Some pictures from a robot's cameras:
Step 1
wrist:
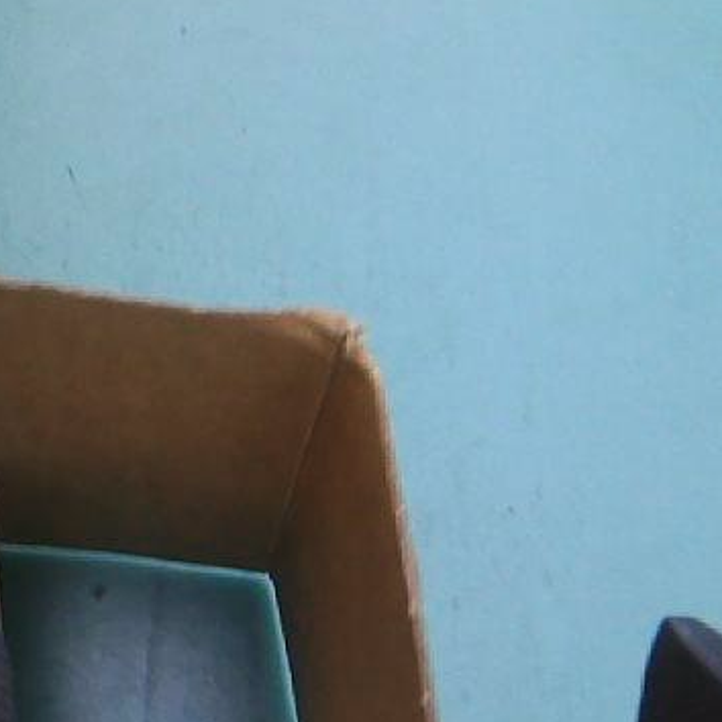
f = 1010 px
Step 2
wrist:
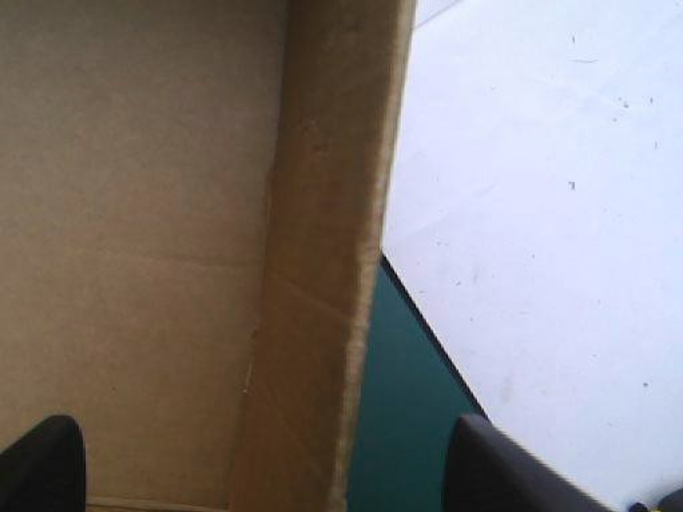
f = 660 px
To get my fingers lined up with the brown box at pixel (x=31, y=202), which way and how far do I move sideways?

left: 0.069 metres

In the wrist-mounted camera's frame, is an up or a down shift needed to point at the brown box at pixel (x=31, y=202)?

up

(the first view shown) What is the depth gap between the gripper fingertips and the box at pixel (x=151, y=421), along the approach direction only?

0.139 metres

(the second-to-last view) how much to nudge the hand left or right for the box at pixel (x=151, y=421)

left: 0.043 metres

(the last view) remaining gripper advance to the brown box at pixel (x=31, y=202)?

0.092 metres

